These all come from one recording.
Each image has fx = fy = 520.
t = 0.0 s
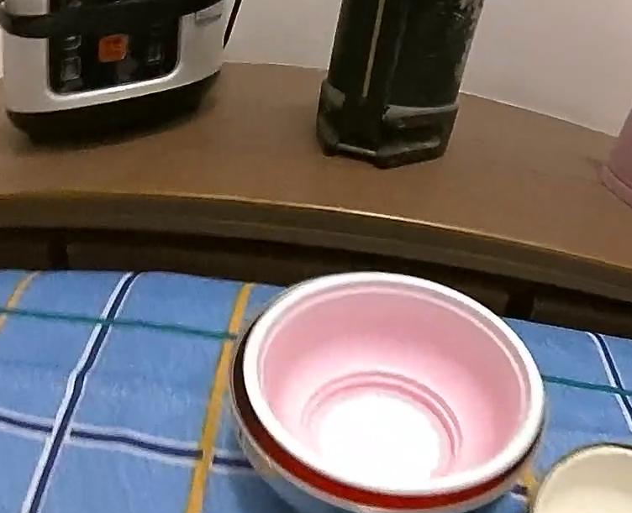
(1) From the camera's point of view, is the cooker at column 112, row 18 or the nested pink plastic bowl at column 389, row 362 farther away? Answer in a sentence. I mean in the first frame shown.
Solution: The cooker is further.
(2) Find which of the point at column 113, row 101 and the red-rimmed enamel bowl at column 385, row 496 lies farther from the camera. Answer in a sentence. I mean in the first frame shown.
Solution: The point at column 113, row 101, it's more distant.
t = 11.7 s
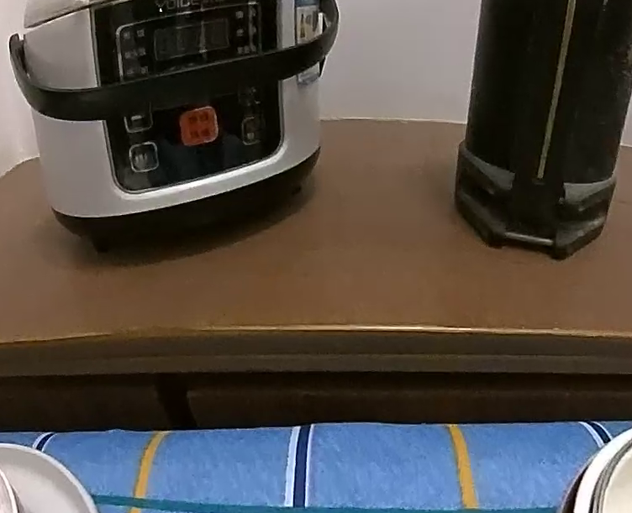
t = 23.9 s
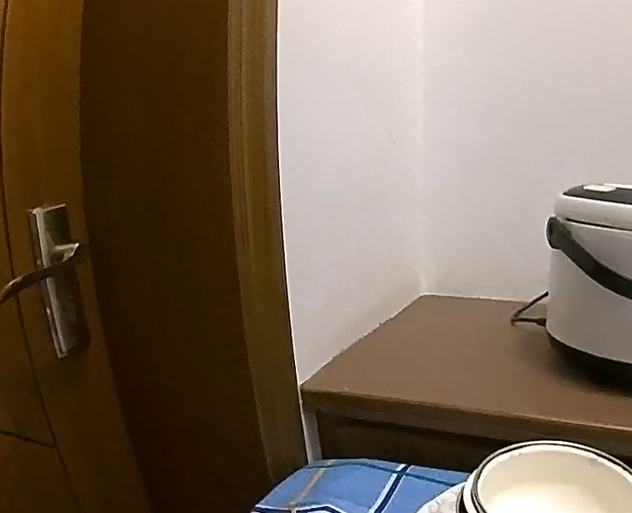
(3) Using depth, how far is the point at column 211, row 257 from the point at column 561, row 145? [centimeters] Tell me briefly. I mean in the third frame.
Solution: Somewhere around 57.1 centimeters.
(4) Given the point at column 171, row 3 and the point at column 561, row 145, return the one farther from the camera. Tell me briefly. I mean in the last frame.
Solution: Looks like the point at column 561, row 145.
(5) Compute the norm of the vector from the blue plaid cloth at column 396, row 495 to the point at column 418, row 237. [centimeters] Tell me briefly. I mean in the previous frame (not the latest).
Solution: Roughly 17.5 centimeters in a straight line.
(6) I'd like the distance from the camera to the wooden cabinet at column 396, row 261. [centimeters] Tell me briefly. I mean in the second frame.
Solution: Close to 31.0 centimeters.
